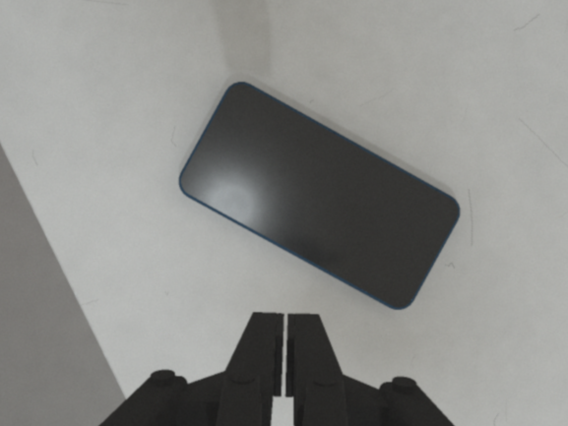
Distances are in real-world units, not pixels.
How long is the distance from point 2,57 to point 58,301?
720mm

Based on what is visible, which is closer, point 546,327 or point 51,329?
point 546,327

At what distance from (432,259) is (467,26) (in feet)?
0.466

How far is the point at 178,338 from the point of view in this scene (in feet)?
0.824

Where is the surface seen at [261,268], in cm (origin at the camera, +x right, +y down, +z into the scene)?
(-1.4, 3.3, 25.2)

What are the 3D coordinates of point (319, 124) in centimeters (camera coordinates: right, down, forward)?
(2.1, -5.1, 24.4)

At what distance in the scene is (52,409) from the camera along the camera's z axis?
69.8 cm

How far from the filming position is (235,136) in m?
0.244

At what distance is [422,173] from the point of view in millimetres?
252

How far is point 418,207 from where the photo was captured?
0.799ft

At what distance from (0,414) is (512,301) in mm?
685

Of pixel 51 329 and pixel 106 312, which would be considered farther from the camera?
pixel 51 329

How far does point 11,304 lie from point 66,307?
0.499 ft

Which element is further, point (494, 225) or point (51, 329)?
point (51, 329)

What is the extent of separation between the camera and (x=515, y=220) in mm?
252

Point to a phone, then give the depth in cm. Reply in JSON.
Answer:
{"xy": [319, 196], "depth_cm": 24.4}

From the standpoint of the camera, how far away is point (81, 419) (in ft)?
2.466

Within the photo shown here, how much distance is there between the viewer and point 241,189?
0.799ft
